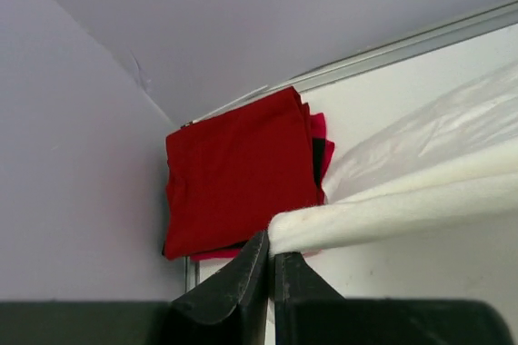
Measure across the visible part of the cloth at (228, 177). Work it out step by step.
Real size ~ 26.1 cm
Edges: (168, 201), (312, 146)
Apparent size = sqrt((312 - 168)**2 + (201 - 146)**2) = 154 px
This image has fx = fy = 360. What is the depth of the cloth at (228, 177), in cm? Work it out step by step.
Distance = focal length * real size / apparent size = 360 * 26.1 / 154 = 61.0 cm
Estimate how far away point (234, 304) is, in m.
0.075
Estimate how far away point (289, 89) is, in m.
0.557
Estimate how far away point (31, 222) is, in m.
0.384
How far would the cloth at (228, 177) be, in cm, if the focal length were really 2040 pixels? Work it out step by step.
Distance = focal length * real size / apparent size = 2040 * 26.1 / 154 = 345.7 cm
